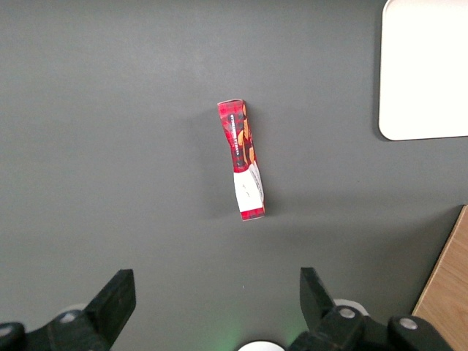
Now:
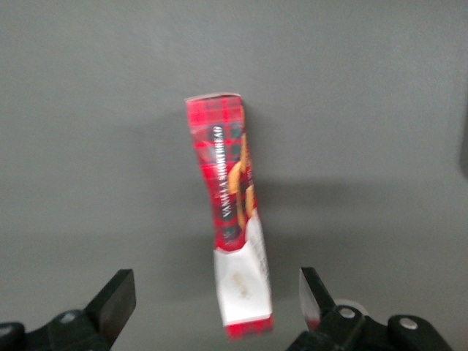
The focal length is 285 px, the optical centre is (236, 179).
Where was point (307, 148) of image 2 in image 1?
[283, 125]
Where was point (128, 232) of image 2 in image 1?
[186, 178]
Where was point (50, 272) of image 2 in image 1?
[144, 203]
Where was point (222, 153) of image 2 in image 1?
[234, 126]
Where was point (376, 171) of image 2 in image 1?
[324, 136]
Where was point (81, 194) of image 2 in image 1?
[160, 157]
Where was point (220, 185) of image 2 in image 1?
[234, 140]
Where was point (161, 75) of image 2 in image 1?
[201, 90]
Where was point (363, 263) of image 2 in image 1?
[321, 191]
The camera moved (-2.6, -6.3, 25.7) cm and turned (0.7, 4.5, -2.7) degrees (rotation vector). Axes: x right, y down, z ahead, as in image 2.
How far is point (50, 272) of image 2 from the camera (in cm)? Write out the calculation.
Match in image 1: (144, 203)
Lens distortion: small
Without the rotation = (144, 203) rotated by (-0.7, -4.5, 2.7) degrees = (117, 202)
Parallax in y = 202 - 272 = -70 px
Pixels from centre = 202 - 179 = 23 px
Depth = (focal length * move down - pixels from centre * move ahead) / parallax = (285 * (-6.3) - 23 * 25.7) / (-70) = (-1795.5 - 591.1) / (-70) = -2386.6 / (-70) = 34.1 cm
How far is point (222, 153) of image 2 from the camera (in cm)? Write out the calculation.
Match in image 1: (234, 126)
Lens distortion: small
Without the rotation = (234, 126) rotated by (-0.7, -4.5, 2.7) degrees = (214, 129)
Parallax in y = 129 - 153 = -24 px
Pixels from centre = 129 - 179 = -50 px
Depth = (focal length * move down - pixels from centre * move ahead) / parallax = (285 * (-6.3) - (-50) * 25.7) / (-24) = (-1795.5 - (-1285)) / (-24) = -510.5 / (-24) = 21.3 cm
